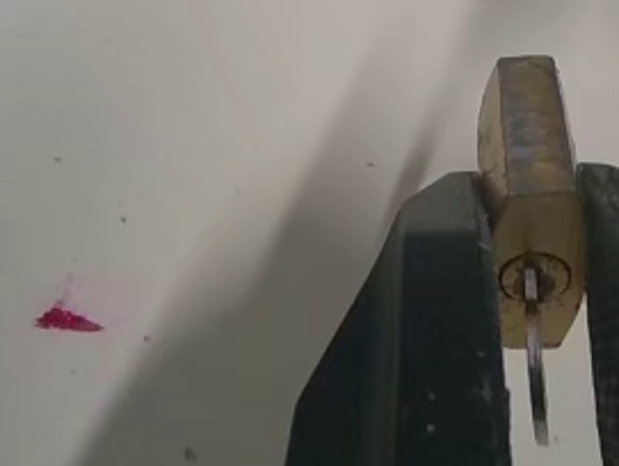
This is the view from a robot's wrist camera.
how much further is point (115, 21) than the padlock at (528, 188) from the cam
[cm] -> 4.3 cm.
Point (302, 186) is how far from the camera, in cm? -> 13.4 cm.
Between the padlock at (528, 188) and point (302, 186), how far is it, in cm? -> 5.0 cm.
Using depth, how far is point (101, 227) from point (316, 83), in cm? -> 4.3 cm.
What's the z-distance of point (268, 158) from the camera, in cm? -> 13.4 cm.
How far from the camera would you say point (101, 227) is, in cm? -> 11.9 cm.
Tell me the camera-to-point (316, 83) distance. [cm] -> 14.4 cm.
